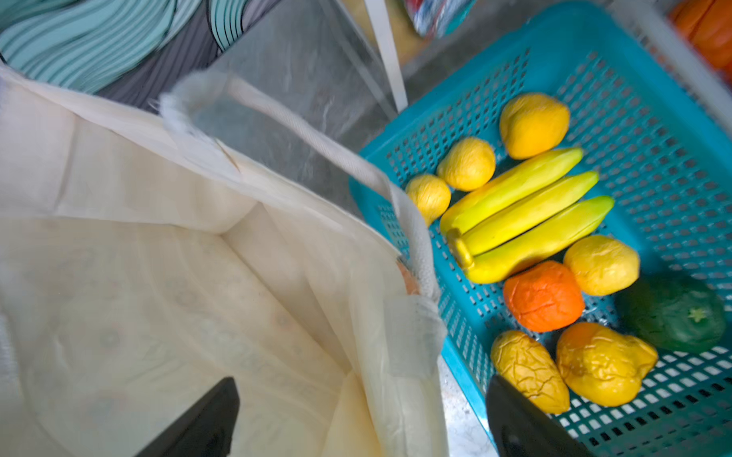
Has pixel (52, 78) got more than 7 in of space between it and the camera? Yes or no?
yes
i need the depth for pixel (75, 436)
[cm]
16.5 cm
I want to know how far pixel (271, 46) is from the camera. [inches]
17.7 in
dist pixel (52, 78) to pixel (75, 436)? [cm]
50.5 cm
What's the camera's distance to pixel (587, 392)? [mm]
252 mm
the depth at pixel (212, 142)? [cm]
12.9 cm
